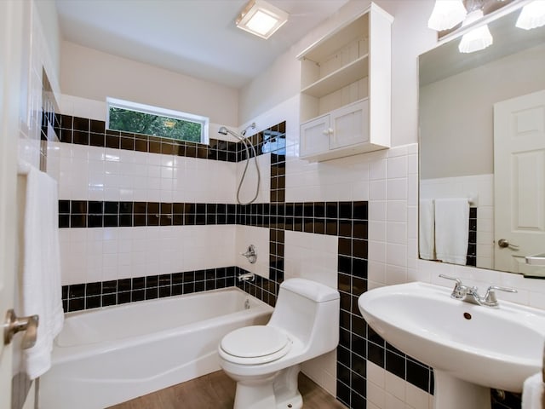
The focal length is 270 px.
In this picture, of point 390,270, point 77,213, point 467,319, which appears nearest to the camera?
point 467,319

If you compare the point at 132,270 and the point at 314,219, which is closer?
the point at 314,219

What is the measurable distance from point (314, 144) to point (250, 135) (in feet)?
3.78

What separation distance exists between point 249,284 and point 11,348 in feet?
6.83

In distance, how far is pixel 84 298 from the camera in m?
2.17

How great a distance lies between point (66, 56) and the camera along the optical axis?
214 cm

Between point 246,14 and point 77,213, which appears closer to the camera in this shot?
point 246,14

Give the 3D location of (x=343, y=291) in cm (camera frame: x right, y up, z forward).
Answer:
(45, -55, 171)

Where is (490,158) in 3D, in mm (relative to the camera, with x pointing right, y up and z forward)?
(916, 192, 1144)

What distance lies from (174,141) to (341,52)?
5.35 ft

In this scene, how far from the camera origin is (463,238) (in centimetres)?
122

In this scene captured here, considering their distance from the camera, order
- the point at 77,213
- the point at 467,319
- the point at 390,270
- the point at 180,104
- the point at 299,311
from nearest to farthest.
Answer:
the point at 467,319 → the point at 390,270 → the point at 299,311 → the point at 77,213 → the point at 180,104

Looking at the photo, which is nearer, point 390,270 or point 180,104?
point 390,270

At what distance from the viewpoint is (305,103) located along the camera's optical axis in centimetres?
188

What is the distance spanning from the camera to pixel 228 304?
2.72 meters

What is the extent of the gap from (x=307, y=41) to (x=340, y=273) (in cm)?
171

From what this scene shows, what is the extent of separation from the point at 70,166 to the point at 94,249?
68cm

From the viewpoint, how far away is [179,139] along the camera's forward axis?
8.64ft

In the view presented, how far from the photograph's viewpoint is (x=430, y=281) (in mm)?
1302

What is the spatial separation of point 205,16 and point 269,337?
7.03 ft

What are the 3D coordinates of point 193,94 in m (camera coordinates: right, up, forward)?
(-0.78, 1.10, 2.70)

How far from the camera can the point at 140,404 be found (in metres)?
1.67

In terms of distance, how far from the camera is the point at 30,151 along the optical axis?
3.68 feet
